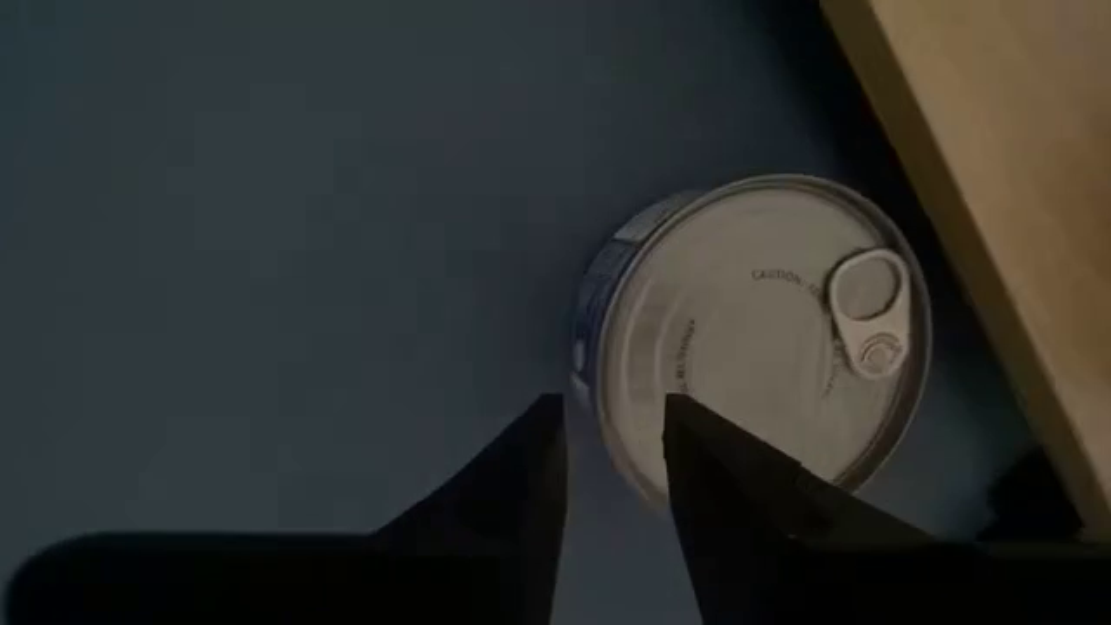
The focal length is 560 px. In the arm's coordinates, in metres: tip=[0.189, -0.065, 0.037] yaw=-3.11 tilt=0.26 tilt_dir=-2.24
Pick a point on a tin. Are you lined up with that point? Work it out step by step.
Tin: pixel (757, 334)
Going straight down, the gripper lands at: (597, 393)
Gap right in the image ≈ 0.038 m
Gap up in the image ≈ 0.012 m
Image right, in the arm's axes = (cos(yaw), sin(yaw)) = (cos(-3.11), sin(-3.11)) = (-1.000, -0.032)
Image up, in the arm's axes = (-sin(yaw), cos(yaw)) = (0.032, -1.000)
Move = gap right × image right + gap up × image up = 0.038 × (-1.000, -0.032) + 0.012 × (0.032, -1.000) = (-0.038, -0.013) m
New position = tip + move = (0.189, -0.065) + (-0.038, -0.013) = (0.151, -0.078) m
Distance to move = √((-0.038)² + (-0.013)²) = 0.040 m
Lined up (within 0.02 m)? 0.040 ≥ 0.02, so no
